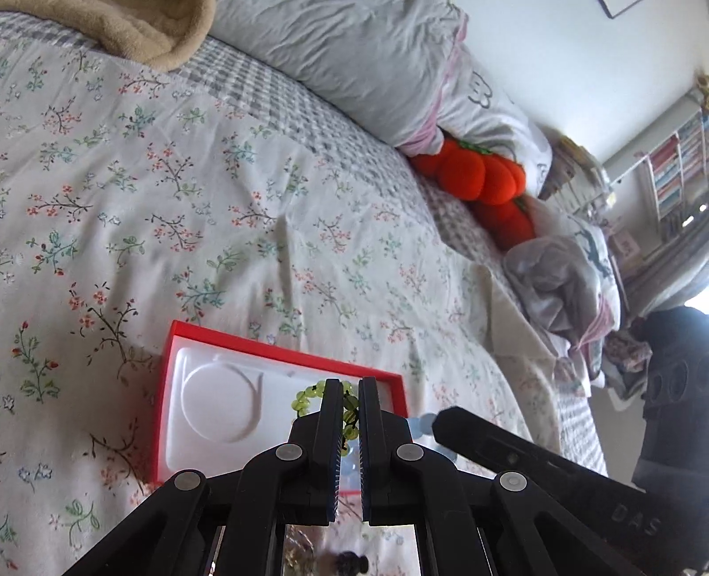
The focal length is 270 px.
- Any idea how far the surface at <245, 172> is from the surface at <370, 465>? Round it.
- Roughly 35 centimeters.
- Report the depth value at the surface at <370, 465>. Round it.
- I'd say 8 centimeters.
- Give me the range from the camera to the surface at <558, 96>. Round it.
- 91 centimeters.
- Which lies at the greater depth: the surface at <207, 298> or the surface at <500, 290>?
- The surface at <500, 290> sits farther back.
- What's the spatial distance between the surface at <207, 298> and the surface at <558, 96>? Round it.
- approx 139 centimeters
